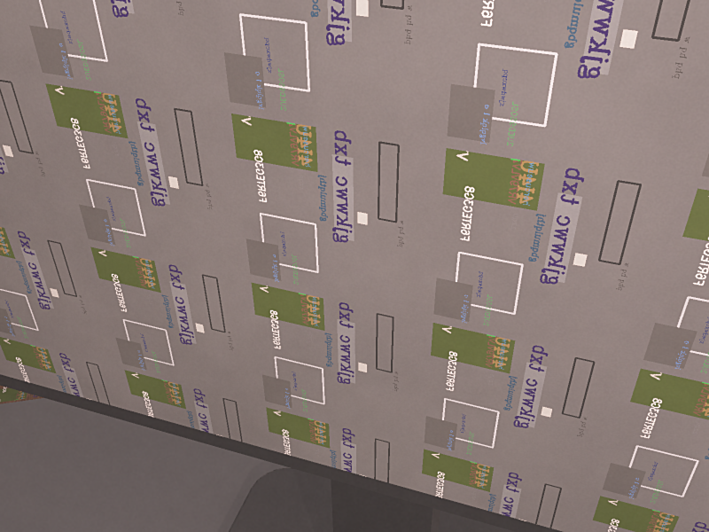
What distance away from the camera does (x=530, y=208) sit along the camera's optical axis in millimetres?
258

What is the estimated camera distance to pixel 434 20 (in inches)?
9.07

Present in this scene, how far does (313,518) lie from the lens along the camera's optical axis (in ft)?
1.71

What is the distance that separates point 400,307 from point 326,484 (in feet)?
0.91

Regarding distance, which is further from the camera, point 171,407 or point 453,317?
point 171,407

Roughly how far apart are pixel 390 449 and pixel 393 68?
187mm

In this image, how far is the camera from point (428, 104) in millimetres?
247

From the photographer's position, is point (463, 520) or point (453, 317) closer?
point (453, 317)

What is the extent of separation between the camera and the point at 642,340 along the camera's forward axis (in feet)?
0.90

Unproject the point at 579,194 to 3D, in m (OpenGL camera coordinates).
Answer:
(0.072, 0.023, -0.249)

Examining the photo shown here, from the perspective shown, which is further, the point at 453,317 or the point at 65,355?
the point at 65,355

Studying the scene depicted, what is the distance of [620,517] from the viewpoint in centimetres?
33.6

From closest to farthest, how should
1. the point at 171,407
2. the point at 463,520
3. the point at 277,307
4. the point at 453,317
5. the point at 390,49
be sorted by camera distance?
the point at 390,49, the point at 453,317, the point at 277,307, the point at 171,407, the point at 463,520

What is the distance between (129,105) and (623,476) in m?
0.24

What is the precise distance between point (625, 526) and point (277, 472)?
0.28m

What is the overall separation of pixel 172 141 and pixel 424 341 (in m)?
0.12

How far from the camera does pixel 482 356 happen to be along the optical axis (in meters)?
0.31

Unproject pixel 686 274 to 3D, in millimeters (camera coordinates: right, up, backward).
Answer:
(108, -3, -254)

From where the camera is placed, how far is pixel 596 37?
0.22 m

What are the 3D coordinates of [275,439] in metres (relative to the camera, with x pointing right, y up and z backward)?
(-0.039, -0.086, -0.385)

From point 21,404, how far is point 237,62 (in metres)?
0.45

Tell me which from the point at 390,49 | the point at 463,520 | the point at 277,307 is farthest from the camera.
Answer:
the point at 463,520

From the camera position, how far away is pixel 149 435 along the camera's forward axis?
58.9cm
